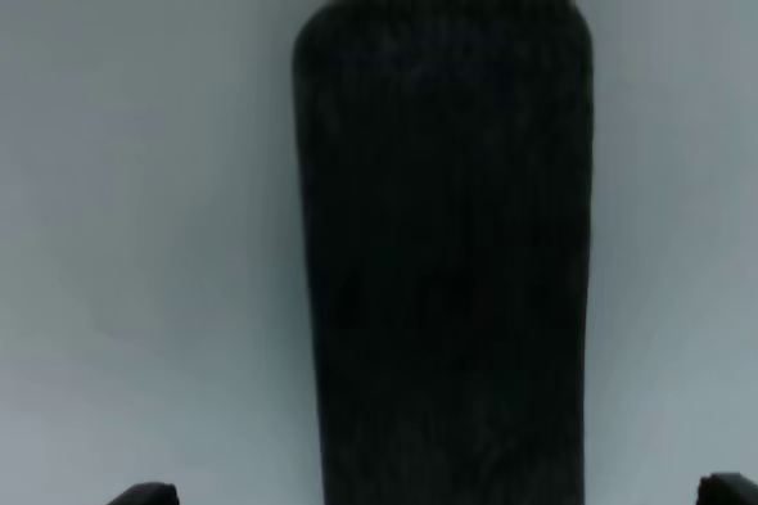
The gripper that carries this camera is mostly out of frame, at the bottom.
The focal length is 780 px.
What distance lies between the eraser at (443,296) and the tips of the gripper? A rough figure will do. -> approximately 4 cm
